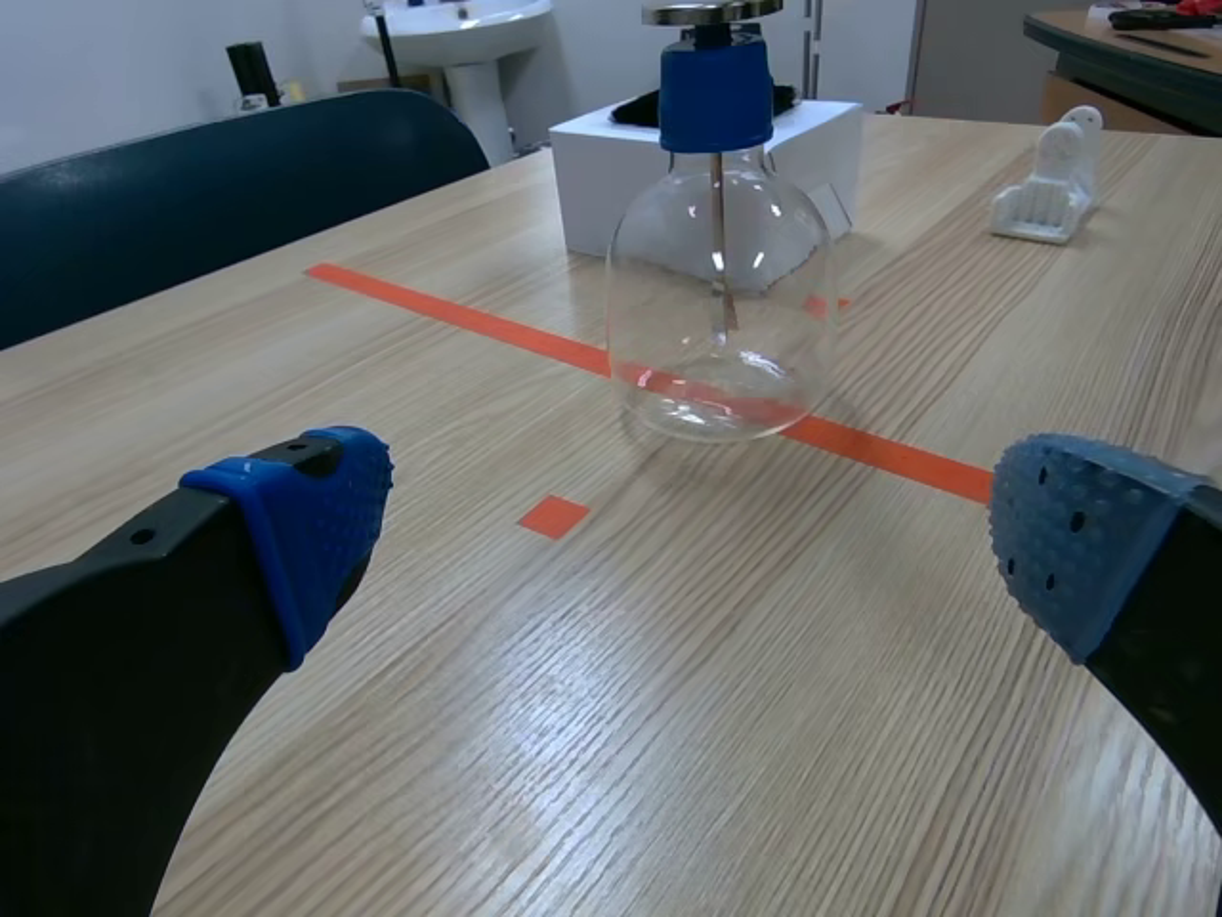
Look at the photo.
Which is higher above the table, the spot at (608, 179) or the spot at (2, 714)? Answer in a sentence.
The spot at (2, 714) is higher.
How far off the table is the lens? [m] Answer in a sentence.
The camera is at 0.177 meters.
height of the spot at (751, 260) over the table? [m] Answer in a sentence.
Its height is 0.081 meters.
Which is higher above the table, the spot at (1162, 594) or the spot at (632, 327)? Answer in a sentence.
It's the spot at (1162, 594).
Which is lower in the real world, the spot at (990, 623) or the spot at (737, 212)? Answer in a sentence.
It's the spot at (990, 623).
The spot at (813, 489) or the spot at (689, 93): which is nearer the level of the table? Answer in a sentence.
The spot at (813, 489) is lower.
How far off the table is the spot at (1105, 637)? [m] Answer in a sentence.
It's 0.106 meters up.
